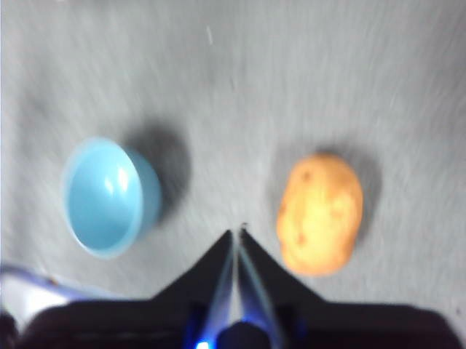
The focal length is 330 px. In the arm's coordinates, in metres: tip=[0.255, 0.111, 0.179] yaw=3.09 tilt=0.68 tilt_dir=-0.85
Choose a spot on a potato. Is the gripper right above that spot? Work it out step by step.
Potato: at (320, 214)
Spot straight below the gripper: (318, 224)
Error right in the image ≈ 0.002 m
Error up in the image ≈ 0.008 m
Image right, in the arm's axes = (cos(yaw), sin(yaw)) = (cos(3.09), sin(3.09)) = (-0.999, 0.052)
Image up, in the arm's axes = (-sin(yaw), cos(yaw)) = (-0.052, -0.999)
Move = error right * image right + error up * image up = 0.002 * (-0.999, 0.052) + 0.008 * (-0.052, -0.999) = (-0.002, -0.008) m
Goal = tip + move = (0.255, 0.111) + (-0.002, -0.008) = (0.253, 0.103) m
Length of the move = sqrt((-0.002)^2 + (-0.008)^2) = 0.008 m
Lined up (within 0.02 m)? 0.008 < 0.02, so yes
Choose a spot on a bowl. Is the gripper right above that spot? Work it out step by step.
Bowl: at (109, 197)
Spot straight below the gripper: (318, 224)
Error right in the image ≈ -0.268 m
Error up in the image ≈ 0.021 m
Image right, in the arm's axes = (cos(yaw), sin(yaw)) = (cos(3.09), sin(3.09)) = (-0.999, 0.052)
Image up, in the arm's axes = (-sin(yaw), cos(yaw)) = (-0.052, -0.999)
Move = error right * image right + error up * image up = -0.268 * (-0.999, 0.052) + 0.021 * (-0.052, -0.999) = (0.267, -0.035) m
Goal = tip + move = (0.255, 0.111) + (0.267, -0.035) = (0.522, 0.076) m
Length of the move = sqrt(0.267^2 + (-0.035)^2) = 0.269 m
Lined up (within 0.02 m)? 0.269 >= 0.02, so no
